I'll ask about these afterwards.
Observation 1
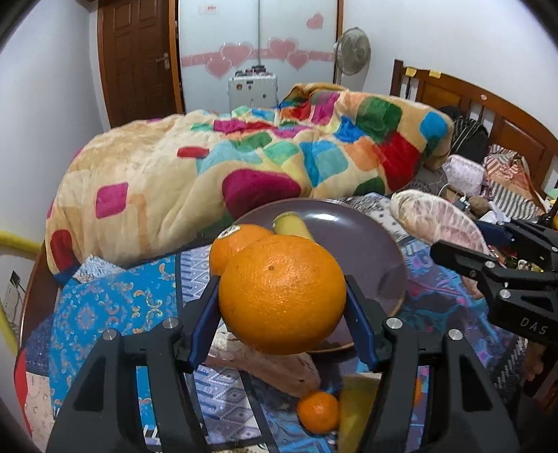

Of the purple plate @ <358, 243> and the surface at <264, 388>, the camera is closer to the surface at <264, 388>.
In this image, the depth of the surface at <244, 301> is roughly 86 millimeters.
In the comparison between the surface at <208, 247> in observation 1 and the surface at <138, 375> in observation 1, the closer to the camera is the surface at <138, 375> in observation 1.
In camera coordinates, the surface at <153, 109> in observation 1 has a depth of 1903 millimeters.
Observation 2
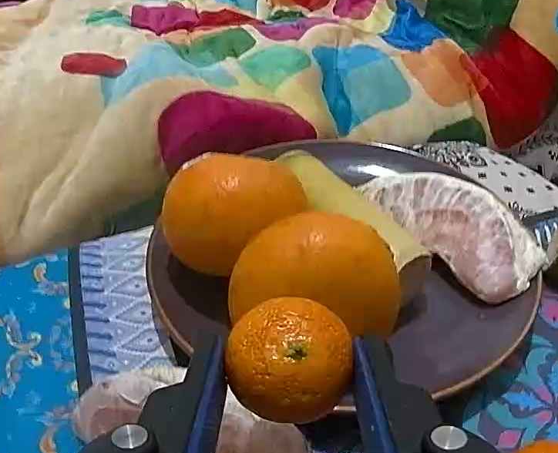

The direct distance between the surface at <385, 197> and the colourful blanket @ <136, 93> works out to 269 millimeters.
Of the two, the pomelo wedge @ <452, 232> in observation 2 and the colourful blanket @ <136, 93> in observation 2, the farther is the colourful blanket.
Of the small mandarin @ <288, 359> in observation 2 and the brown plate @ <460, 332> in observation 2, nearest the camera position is the small mandarin.
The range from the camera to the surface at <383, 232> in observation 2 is 205 millimeters.
